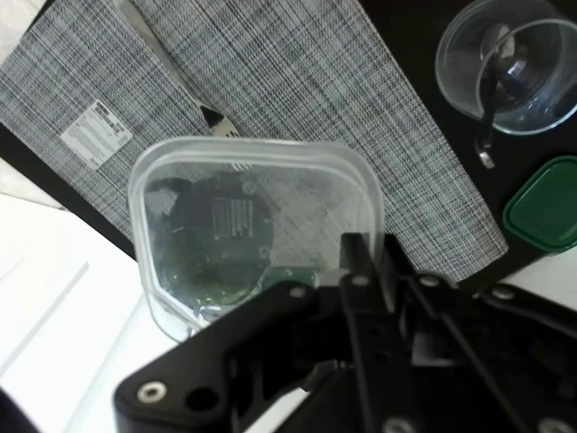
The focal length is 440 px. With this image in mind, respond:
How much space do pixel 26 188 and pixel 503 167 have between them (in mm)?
1412

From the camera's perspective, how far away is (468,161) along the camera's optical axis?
41.6 cm

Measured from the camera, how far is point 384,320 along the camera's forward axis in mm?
102

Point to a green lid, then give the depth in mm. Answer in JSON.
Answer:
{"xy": [564, 204], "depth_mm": 427}

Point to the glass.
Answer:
(534,84)

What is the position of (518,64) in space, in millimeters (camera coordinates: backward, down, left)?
(-342, -117, -177)

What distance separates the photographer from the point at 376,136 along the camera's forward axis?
0.41 m

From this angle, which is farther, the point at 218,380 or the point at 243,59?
the point at 243,59

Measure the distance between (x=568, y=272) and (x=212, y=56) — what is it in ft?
1.39

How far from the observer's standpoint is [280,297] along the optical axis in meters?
0.12

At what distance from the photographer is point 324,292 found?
131 mm

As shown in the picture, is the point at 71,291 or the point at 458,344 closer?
the point at 458,344

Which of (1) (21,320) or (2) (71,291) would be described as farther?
(2) (71,291)

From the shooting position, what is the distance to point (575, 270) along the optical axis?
46.9 cm

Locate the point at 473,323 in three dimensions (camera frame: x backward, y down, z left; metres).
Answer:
(-0.101, 0.024, -0.042)

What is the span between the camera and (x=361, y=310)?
0.11m

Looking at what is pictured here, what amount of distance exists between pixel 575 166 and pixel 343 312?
39.6cm

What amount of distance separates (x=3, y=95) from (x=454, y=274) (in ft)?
1.60

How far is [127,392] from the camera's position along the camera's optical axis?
84 millimetres
